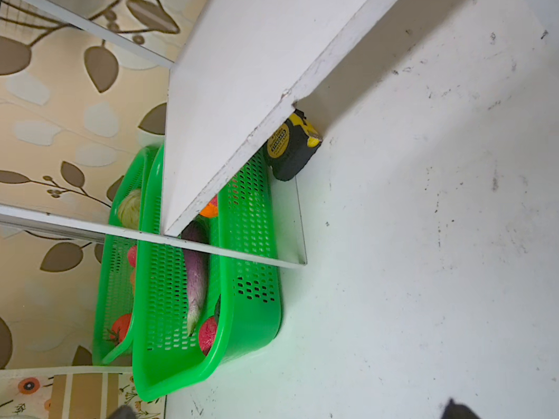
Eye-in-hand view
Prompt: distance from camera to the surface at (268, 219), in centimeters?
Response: 45.5 centimeters

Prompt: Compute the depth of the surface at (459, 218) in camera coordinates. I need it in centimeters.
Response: 26.5 centimeters

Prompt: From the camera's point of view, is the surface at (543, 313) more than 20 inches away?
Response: nope

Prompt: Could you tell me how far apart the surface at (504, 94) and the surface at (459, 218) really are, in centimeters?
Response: 9.1 centimeters

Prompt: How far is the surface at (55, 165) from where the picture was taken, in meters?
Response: 0.764 meters

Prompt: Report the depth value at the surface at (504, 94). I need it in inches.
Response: 10.2 inches

